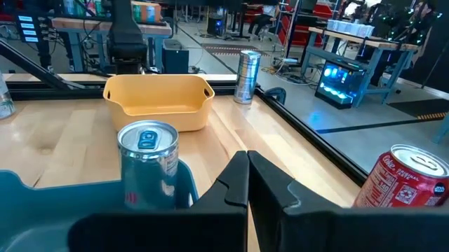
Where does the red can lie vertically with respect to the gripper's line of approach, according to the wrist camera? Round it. down: 8 centimeters
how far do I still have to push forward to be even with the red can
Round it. approximately 10 centimeters
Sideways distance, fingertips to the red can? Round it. right: 18 centimeters
